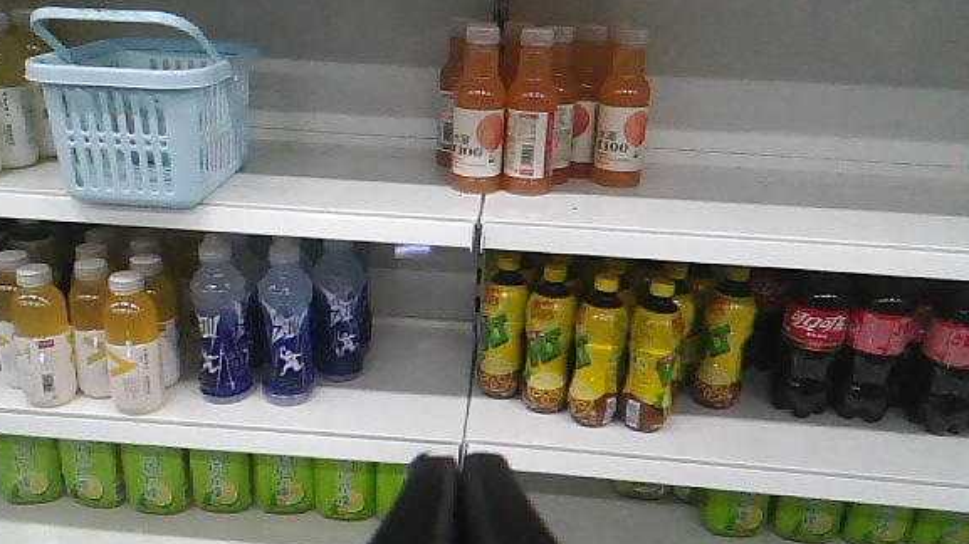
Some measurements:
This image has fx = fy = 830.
[request] If something is placed just right of the coke in the picture, is it on the side of the coke that faces the yellow bottle at (42, 329)?
[reply] no
[request] If my eyes are on the coke and I'm where the camera is, should I glance left or right to spot the yellow bottle at (42, 329)?
[reply] left
